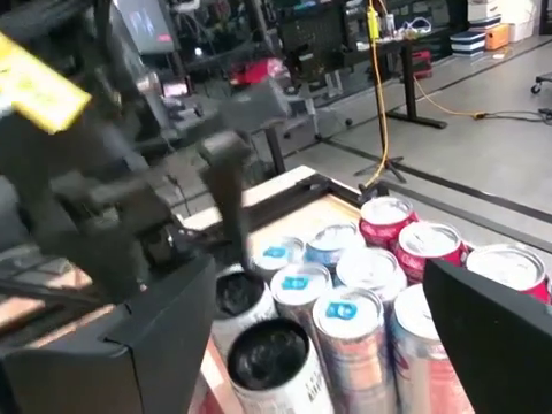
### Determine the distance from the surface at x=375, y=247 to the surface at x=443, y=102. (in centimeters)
363.0 cm

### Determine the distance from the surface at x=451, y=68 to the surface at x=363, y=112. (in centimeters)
160.0 cm

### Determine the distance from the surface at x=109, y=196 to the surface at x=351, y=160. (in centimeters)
287.4 cm

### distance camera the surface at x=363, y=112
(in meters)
3.757 m

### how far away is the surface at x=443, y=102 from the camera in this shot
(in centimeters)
351.0 cm

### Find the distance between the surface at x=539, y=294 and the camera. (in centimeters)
26.1 cm

